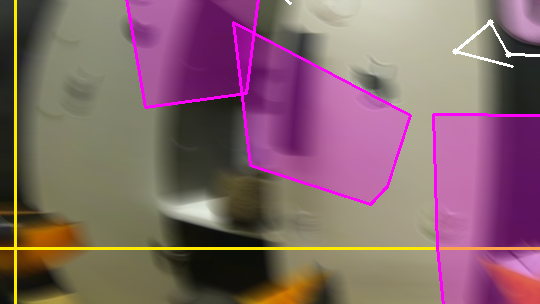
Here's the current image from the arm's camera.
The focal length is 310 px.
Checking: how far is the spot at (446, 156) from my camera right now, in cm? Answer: 28.5 centimeters
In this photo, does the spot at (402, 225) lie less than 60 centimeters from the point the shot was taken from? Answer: yes
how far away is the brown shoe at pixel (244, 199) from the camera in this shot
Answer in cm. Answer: 43.4 centimeters
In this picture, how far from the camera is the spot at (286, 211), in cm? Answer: 36.4 centimeters
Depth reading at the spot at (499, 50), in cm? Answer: 25.4 centimeters
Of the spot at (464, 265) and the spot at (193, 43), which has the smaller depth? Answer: the spot at (464, 265)
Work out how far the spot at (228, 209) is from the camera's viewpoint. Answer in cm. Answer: 43.1 centimeters
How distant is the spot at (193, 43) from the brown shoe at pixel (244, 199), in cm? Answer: 38.1 centimeters
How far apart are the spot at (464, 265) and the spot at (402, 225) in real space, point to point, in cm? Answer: 9.5 centimeters
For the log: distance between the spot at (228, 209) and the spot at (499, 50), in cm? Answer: 42.5 centimeters
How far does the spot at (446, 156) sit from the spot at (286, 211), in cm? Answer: 20.1 centimeters
